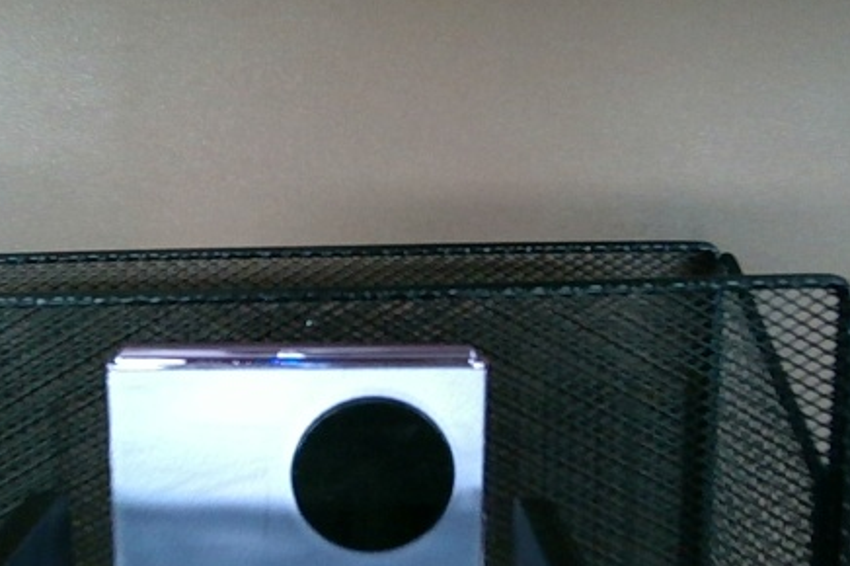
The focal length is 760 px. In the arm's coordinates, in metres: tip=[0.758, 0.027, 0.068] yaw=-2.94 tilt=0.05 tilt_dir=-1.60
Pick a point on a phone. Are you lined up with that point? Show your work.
Phone: at (295, 524)
Where the gripper would land: (298, 516)
Error right in the image ≈ 0.000 m
Error up in the image ≈ 0.004 m
Image right, in the arm's axes = (cos(yaw), sin(yaw)) = (cos(-2.94), sin(-2.94)) = (-0.980, -0.200)
Image up, in the arm's axes = (-sin(yaw), cos(yaw)) = (0.200, -0.980)
Move = error right * image right + error up * image up = 0.000 * (-0.980, -0.200) + 0.004 * (0.200, -0.980) = (0.001, -0.004) m
Goal = tip + move = (0.758, 0.027) + (0.001, -0.004) = (0.759, 0.023) m
Distance to move = sqrt(0.001^2 + (-0.004)^2) = 0.004 m
Lined up (within 0.02 m)? 0.004 < 0.02, so yes
